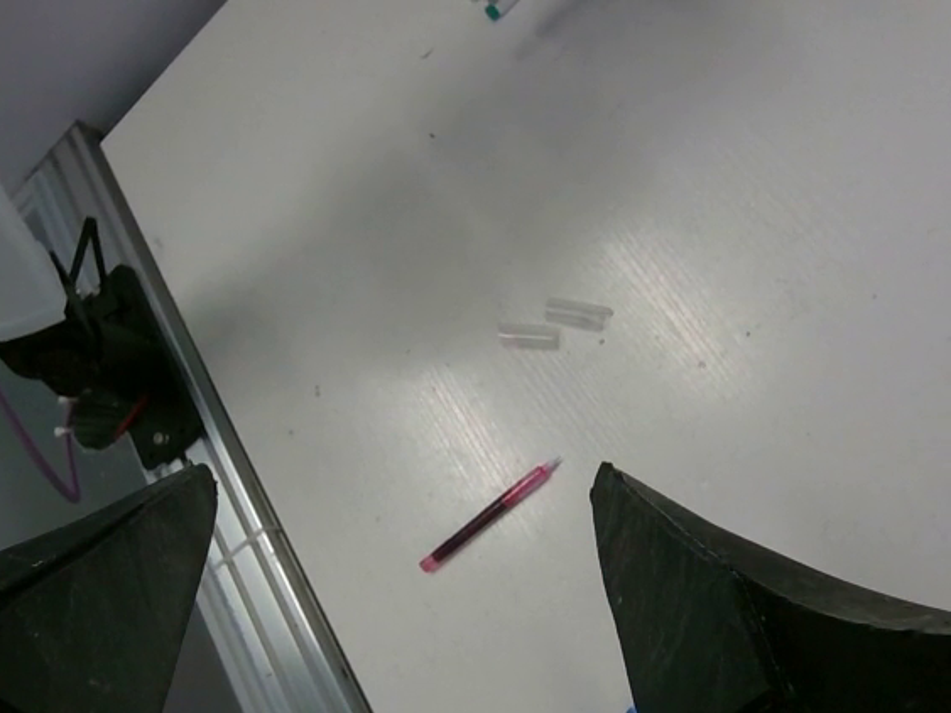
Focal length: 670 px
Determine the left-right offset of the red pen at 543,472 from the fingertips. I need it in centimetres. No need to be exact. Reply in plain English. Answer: About 8 cm to the right, I think.
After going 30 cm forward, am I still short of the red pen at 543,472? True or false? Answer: False.
